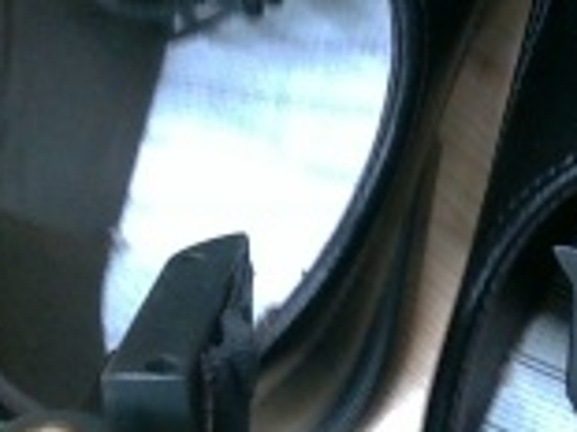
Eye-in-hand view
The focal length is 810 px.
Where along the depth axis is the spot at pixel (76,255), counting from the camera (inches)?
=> The spot at pixel (76,255) sits about 7.4 inches away.
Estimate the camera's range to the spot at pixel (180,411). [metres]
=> Estimated at 0.071 metres.
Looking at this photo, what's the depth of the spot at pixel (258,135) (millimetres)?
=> Close to 204 millimetres.
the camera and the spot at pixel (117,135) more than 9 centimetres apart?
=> Yes.
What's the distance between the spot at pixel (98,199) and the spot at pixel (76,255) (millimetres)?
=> approx 15 millimetres
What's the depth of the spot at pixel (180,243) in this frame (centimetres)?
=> About 20.6 centimetres.
